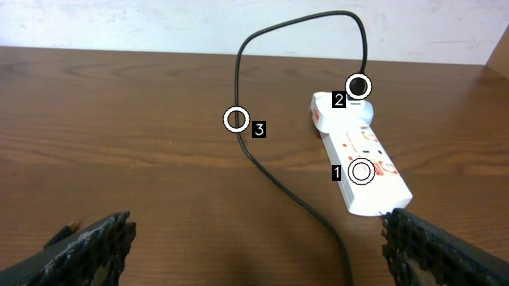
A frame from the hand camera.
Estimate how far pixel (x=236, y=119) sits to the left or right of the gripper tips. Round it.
Around 2 cm left.
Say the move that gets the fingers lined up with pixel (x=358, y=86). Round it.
12 cm right and 0 cm up should do it.
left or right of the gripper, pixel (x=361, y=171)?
Right, no doubt.
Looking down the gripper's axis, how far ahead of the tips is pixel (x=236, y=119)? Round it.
26 cm ahead.
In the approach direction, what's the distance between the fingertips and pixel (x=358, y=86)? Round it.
Looks like 23 cm.
